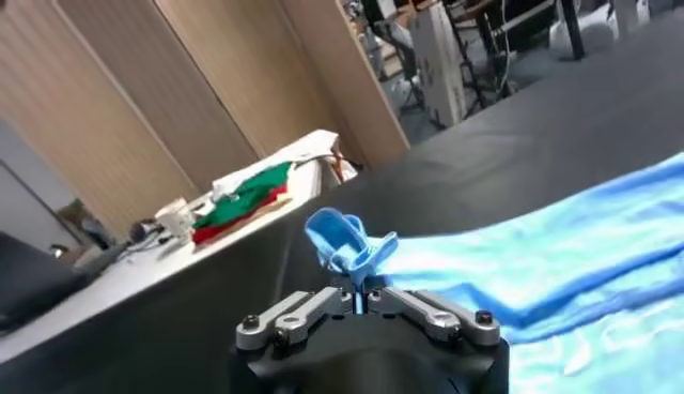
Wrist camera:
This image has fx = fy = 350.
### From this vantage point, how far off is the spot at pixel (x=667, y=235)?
23 centimetres.

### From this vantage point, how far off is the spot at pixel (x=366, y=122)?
169 centimetres.

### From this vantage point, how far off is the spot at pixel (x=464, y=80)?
240 centimetres.

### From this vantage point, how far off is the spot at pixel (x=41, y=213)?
331 centimetres.

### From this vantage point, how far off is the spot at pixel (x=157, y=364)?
44 centimetres.

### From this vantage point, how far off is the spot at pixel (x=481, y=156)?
45 centimetres.

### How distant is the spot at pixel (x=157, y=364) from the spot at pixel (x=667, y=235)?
53 centimetres.

